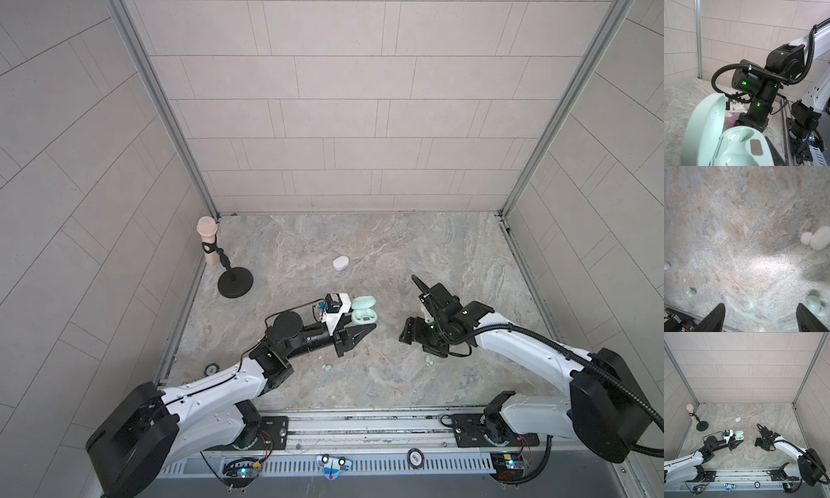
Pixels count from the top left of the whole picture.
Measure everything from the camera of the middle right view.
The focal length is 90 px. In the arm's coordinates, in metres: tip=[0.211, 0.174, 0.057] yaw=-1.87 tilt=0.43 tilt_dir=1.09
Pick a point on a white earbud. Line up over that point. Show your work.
White earbud: at (817, 237)
Where the gripper would land: (773, 279)
Gap right in the picture ≈ 0.042 m
Gap up in the picture ≈ 0.063 m
Picture right, in the arm's axes = (cos(yaw), sin(yaw)) = (cos(-1.87), sin(-1.87)) = (-0.295, -0.956)
Picture up, in the arm's axes = (-sin(yaw), cos(yaw)) = (0.956, -0.295)
Move = gap right × picture right + gap up × picture up = 0.042 × (-0.295, -0.956) + 0.063 × (0.956, -0.295) = (0.048, -0.059) m
Goal = tip + move = (0.211, 0.174) + (0.048, -0.059) = (0.259, 0.115) m
Length of the move = √(0.048² + (-0.059)²) = 0.076 m
Lined up to begin with (within 0.02 m)? 0.076 ≥ 0.02, so no
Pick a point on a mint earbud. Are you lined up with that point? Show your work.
Mint earbud: at (813, 304)
Where the gripper would land: (773, 279)
Gap right in the picture ≈ 0.056 m
Gap up in the picture ≈ -0.018 m
Picture right, in the arm's axes = (cos(yaw), sin(yaw)) = (cos(-1.87), sin(-1.87)) = (-0.295, -0.956)
Picture up, in the arm's axes = (-sin(yaw), cos(yaw)) = (0.956, -0.295)
Move = gap right × picture right + gap up × picture up = 0.056 × (-0.295, -0.956) + (-0.018) × (0.956, -0.295) = (-0.034, -0.048) m
Goal = tip + move = (0.211, 0.174) + (-0.034, -0.048) = (0.177, 0.126) m
Length of the move = √((-0.034)² + (-0.048)²) = 0.059 m
Lined up (within 0.02 m)? 0.059 ≥ 0.02, so no
